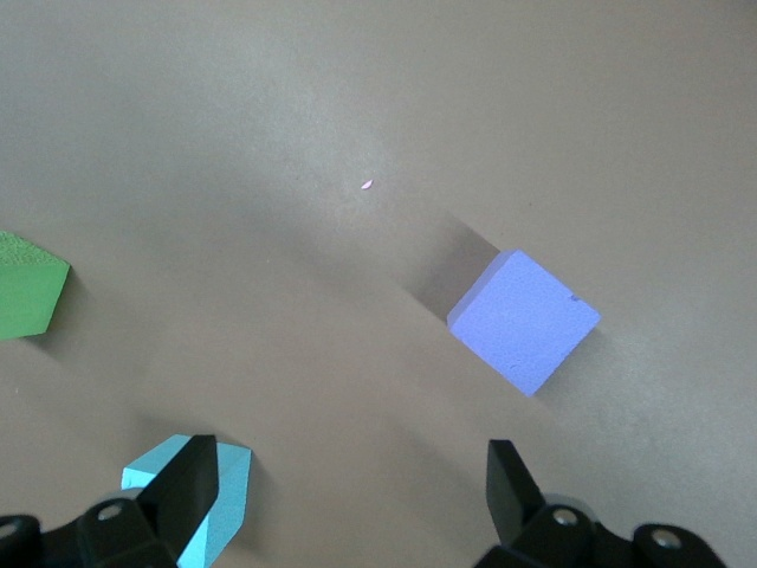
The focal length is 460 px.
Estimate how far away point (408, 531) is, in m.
0.33
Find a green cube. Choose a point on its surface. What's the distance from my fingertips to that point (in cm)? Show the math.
Where the fingertips would meet: pixel (353, 462), depth ≈ 16.4 cm
Green cube: pixel (27, 285), depth ≈ 32.6 cm
Ahead = object depth - fingertip depth = 32.6 - 16.4 = 16.2 cm
Right of the fingertips ≈ -24.4 cm
Down from the fingertips ≈ -6.5 cm
Straight-line distance = √(ahead² + right² + down²) = √(16.2² + (-24.4)² + (-6.5)²) = 30.0 cm
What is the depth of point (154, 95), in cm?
34.0
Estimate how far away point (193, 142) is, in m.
0.34
